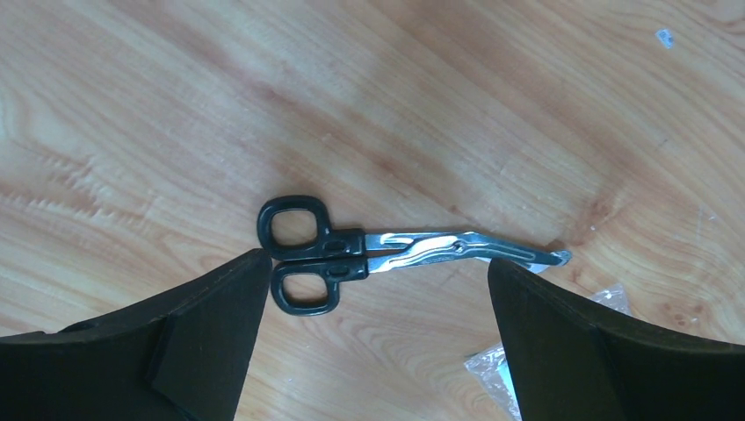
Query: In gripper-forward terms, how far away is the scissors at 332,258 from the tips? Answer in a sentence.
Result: For the fingertips to be even with the scissors at 332,258, the arm must advance 0.6 inches.
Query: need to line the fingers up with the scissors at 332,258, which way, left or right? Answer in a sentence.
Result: In the photo, the scissors at 332,258 are found to the left of the gripper.
